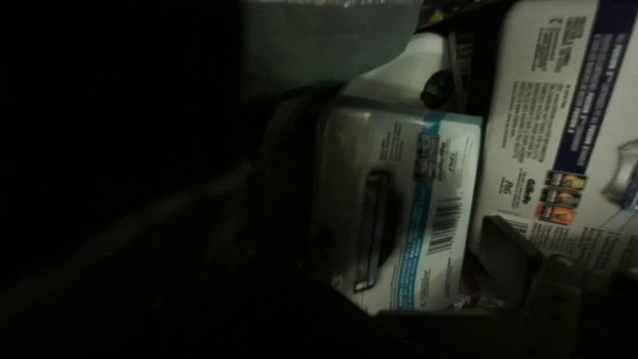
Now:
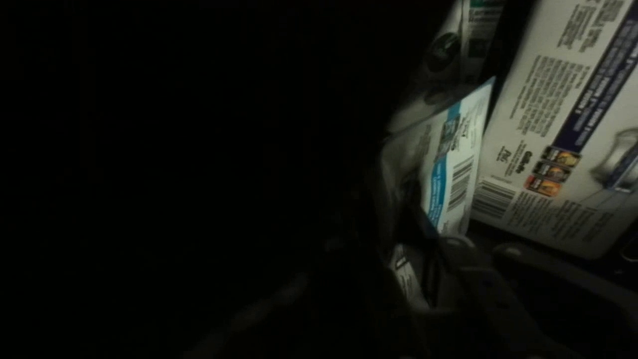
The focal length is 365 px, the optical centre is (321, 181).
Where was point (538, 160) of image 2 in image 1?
[543, 187]
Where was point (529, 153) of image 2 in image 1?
[531, 181]
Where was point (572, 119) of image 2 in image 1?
[567, 139]
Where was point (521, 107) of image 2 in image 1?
[511, 135]
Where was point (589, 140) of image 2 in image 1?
[591, 158]
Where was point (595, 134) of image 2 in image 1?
[595, 151]
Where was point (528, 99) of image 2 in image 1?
[516, 126]
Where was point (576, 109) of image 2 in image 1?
[568, 129]
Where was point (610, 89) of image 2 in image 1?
[598, 103]
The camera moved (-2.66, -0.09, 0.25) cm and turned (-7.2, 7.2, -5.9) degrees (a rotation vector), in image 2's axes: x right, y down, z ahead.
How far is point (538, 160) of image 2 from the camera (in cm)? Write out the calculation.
Same point in image 1: (543, 187)
Lens distortion: small
Corrected for the turn = (543, 187) rotated by (7.2, -7.2, 5.9) degrees = (485, 161)
Disparity in x = 485 - 538 = -53 px
Pixels from centre = 485 - 321 = 164 px
Depth = (focal length × move right - pixels from centre × move ahead) / disparity = (365 × (-2.66) - 164 × 0.25) / (-53) = (-970.9 - 41) / (-53) = -1011.9 / (-53) = 19.1 cm
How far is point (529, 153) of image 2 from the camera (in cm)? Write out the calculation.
Same point in image 1: (531, 181)
Lens distortion: small
Corrected for the turn = (531, 181) rotated by (7.2, -7.2, 5.9) degrees = (476, 155)
Disparity in x = 476 - 529 = -53 px
Pixels from centre = 476 - 321 = 155 px
Depth = (focal length × move right - pixels from centre × move ahead) / disparity = (365 × (-2.66) - 155 × 0.25) / (-53) = (-970.9 - 38.75) / (-53) = -1009.65 / (-53) = 19.1 cm
